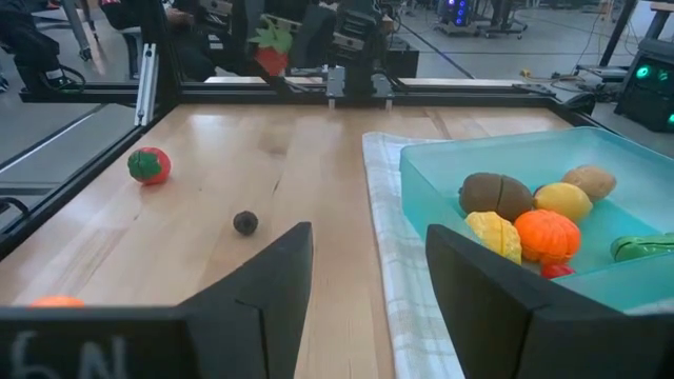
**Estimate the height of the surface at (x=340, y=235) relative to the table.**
0.0 in

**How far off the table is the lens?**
8.8 in

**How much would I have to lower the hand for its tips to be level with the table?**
5.8 in

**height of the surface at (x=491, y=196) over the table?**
1.7 in

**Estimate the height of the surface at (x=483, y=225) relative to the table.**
1.8 in

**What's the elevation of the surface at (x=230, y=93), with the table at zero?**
0.7 in

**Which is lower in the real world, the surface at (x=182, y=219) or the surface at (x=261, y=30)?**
the surface at (x=182, y=219)

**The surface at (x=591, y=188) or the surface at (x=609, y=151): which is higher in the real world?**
the surface at (x=609, y=151)

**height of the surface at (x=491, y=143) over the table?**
2.5 in

